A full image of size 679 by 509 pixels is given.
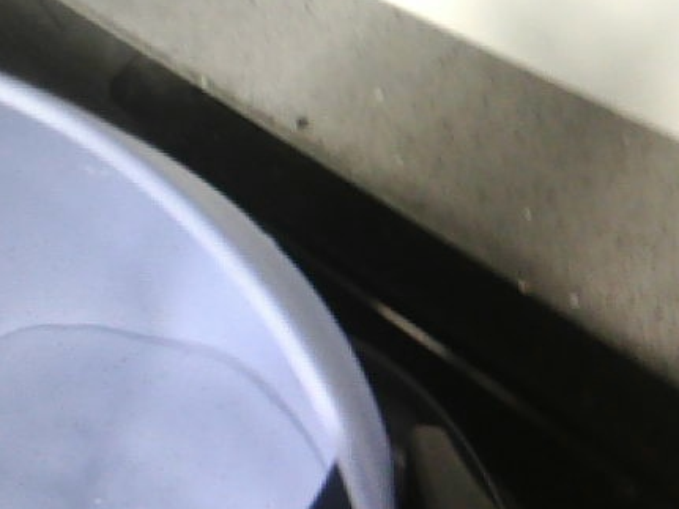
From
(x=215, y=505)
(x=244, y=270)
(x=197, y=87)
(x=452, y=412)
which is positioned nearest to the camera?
(x=244, y=270)

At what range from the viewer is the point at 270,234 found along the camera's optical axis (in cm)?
40.2

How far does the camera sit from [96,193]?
13.2cm

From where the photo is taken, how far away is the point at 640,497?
29.3 centimetres

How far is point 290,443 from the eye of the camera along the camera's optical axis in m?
0.138

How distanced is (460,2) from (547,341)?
0.188m

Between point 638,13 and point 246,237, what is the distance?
0.268 meters

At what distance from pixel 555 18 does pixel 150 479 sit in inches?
11.75

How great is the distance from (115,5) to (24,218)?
41.9 centimetres

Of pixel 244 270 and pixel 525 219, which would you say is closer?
pixel 244 270

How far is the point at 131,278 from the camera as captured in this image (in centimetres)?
14.3

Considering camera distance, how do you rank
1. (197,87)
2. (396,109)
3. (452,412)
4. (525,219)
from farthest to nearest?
(197,87) > (396,109) > (525,219) > (452,412)

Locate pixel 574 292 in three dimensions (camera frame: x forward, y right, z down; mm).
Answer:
(346, 107, 17)

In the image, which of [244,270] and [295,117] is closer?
[244,270]

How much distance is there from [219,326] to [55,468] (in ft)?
0.151

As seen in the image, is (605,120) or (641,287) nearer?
(641,287)

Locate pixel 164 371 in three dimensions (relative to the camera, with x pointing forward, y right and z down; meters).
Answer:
(0.149, -0.033, 0.022)

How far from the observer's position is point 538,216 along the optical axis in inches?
14.49

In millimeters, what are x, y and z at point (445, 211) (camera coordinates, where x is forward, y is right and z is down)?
(381, 52, -21)

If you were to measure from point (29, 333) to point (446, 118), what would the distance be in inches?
11.44

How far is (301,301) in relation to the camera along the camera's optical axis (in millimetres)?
113

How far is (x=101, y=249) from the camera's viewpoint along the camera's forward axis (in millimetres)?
141

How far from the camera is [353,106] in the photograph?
0.429m
